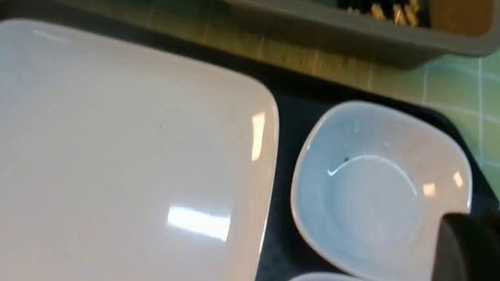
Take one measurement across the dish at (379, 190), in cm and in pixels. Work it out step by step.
Actual span ≈ 12.9 cm
Edges: (339, 268), (417, 120)
Apparent span = √((417 - 339)² + (268 - 120)²) = 167 px
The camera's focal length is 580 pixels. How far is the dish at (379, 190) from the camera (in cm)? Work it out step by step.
Depth = focal length · actual span / apparent span = 580 · 12.9 / 167 = 44.8 cm
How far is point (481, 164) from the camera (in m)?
0.474
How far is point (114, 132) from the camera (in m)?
0.438
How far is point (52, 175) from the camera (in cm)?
41.9
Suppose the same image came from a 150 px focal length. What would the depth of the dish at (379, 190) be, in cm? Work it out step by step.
Depth = focal length · actual span / apparent span = 150 · 12.9 / 167 = 11.6 cm
